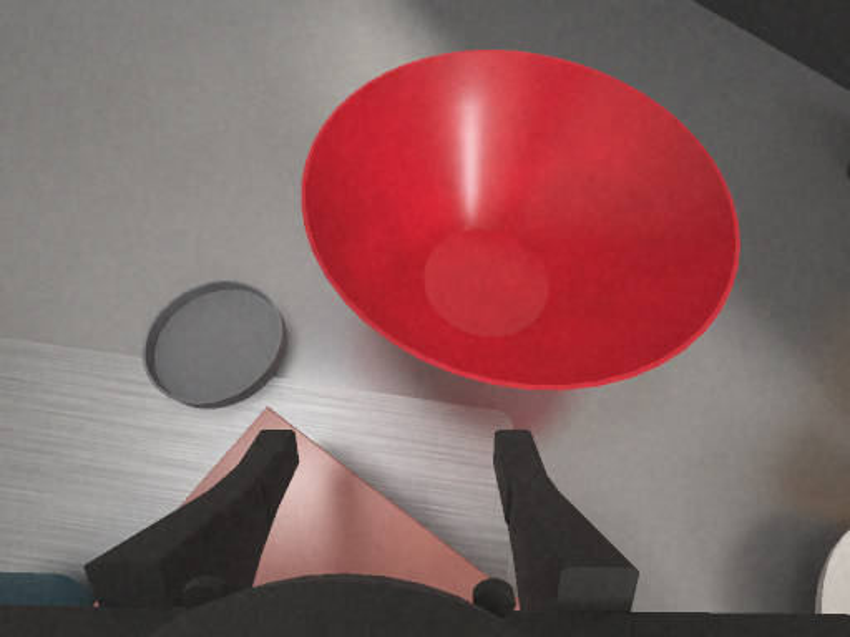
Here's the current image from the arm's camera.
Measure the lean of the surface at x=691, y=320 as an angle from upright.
23 degrees
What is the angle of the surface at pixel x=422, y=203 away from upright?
37 degrees
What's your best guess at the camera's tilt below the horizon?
64 degrees
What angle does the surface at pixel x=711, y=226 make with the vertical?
22 degrees
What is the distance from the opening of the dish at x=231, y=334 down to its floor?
0.9 centimeters
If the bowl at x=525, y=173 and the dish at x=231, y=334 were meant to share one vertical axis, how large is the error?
17.2 centimeters
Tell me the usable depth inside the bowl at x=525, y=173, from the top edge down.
8.9 centimeters
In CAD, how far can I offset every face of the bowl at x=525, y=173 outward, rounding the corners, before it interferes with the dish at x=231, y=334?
6.7 centimeters
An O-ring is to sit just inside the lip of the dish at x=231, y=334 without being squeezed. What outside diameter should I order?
7.5 centimeters
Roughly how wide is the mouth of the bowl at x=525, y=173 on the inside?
19.9 centimeters
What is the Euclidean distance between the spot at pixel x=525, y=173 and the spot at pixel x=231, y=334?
21.4 centimeters
